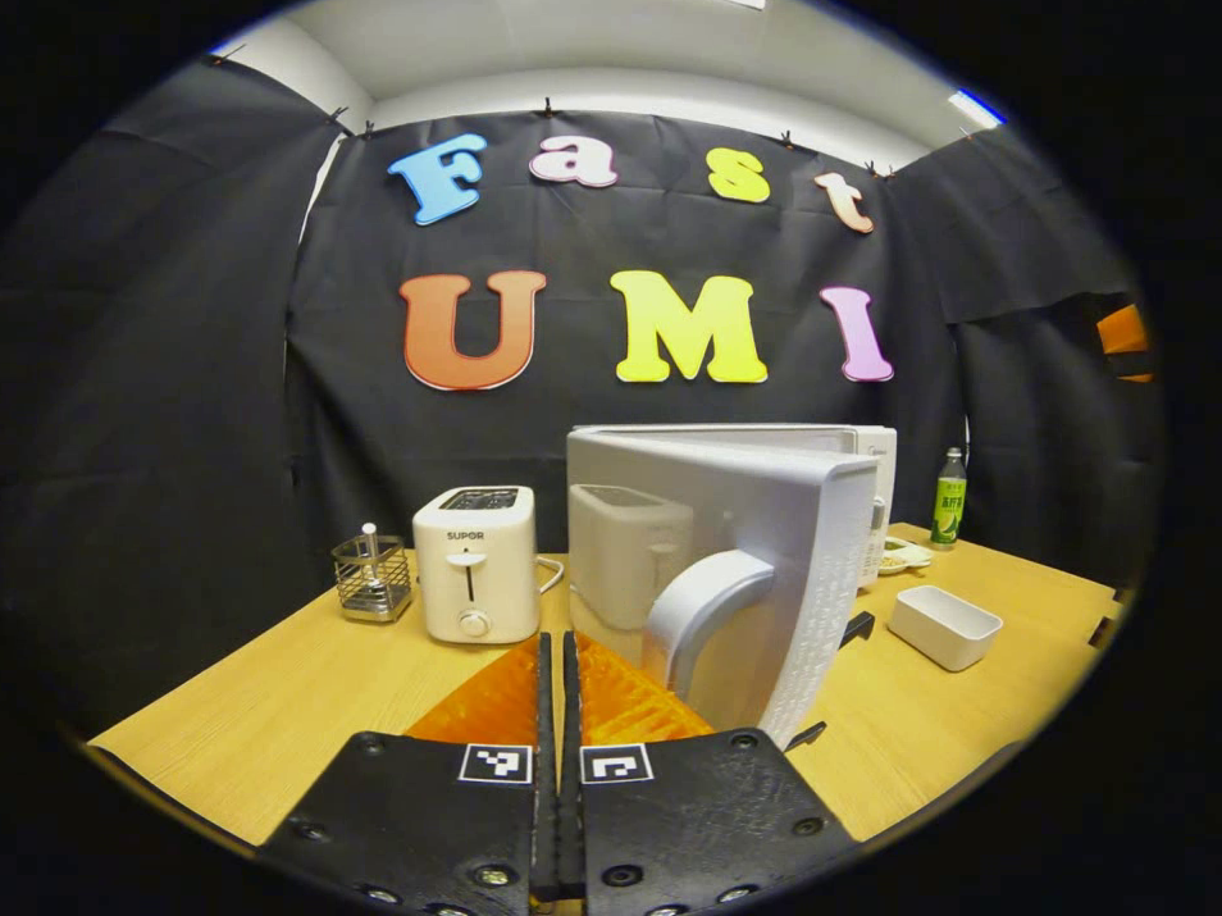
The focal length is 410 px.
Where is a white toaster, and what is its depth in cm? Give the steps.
Pixel: (475, 520)
Edges: (419, 568), (535, 562)
Span in the image = √((535 − 419)² + (568 − 562)²) = 116 px
Physical span ≈ 11.2 cm
Depth = focal length × physical span / span in the image = 410 × 11.2 / 116 = 39.6 cm
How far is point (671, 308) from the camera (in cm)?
80.0
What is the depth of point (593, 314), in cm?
79.6
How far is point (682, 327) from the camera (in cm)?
80.2
